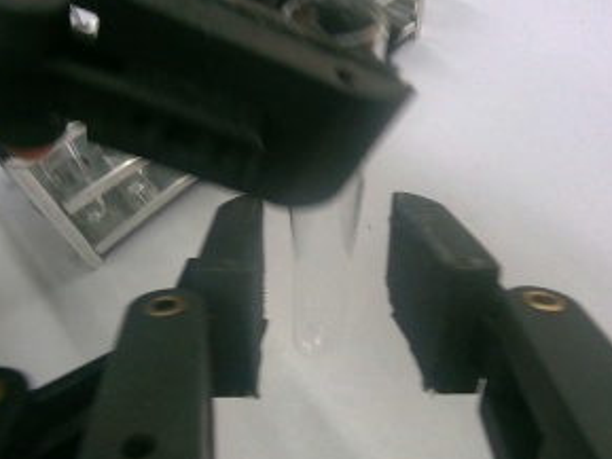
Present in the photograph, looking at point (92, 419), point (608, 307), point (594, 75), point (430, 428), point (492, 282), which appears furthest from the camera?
point (594, 75)

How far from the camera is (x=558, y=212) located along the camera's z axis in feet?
0.700

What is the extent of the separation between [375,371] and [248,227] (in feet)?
0.350

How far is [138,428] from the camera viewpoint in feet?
0.166

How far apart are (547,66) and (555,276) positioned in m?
0.145

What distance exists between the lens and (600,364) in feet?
0.204

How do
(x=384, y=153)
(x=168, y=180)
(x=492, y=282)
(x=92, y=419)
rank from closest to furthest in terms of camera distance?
(x=92, y=419) < (x=492, y=282) < (x=168, y=180) < (x=384, y=153)

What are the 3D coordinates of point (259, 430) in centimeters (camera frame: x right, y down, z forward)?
(-1.7, 7.3, 16.5)

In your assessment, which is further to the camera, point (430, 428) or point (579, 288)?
point (579, 288)

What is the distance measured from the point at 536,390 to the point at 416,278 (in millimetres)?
34

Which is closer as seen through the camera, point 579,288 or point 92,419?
point 92,419

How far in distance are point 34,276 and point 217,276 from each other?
0.174 m

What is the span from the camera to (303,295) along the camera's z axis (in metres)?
0.196

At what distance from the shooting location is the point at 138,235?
22.0cm

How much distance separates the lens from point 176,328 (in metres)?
0.067

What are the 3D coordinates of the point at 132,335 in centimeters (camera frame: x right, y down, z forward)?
(-2.5, 1.5, 6.6)

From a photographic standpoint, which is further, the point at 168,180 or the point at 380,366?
the point at 168,180

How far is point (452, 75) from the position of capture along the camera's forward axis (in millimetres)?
275

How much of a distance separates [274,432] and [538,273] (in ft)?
0.415

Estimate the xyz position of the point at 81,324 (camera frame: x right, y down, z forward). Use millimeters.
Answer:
(-97, 41, 194)

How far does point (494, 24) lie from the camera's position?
0.990 ft

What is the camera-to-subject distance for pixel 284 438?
16.3cm
